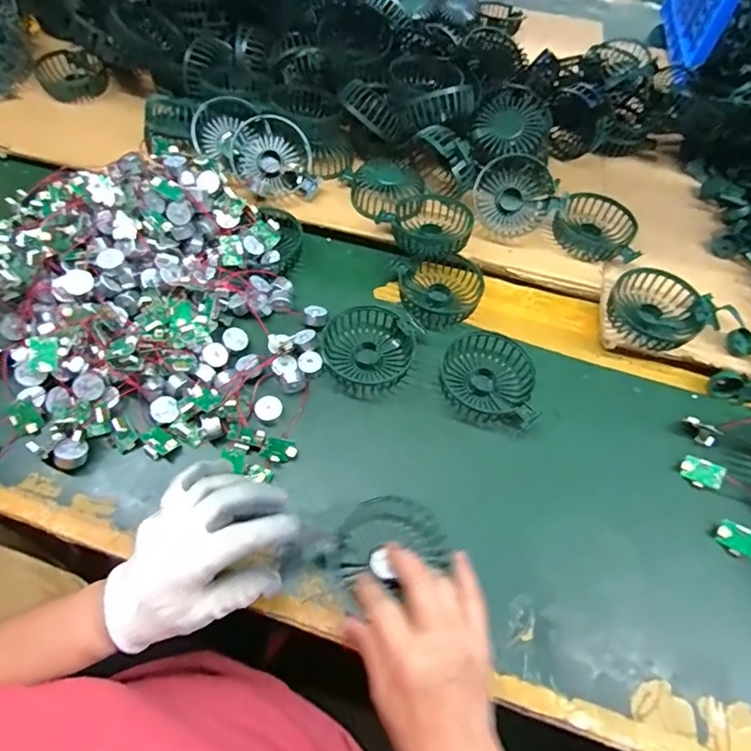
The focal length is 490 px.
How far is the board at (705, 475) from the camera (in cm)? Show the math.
Edges: (678, 464), (723, 482)
Physical span ≈ 4.2 cm
Apparent span = sqrt((723 - 678)^2 + (482 - 464)^2) = 48 px
Distance = focal length * physical span / apparent span = 490 * 4.2 / 48 = 42.9 cm
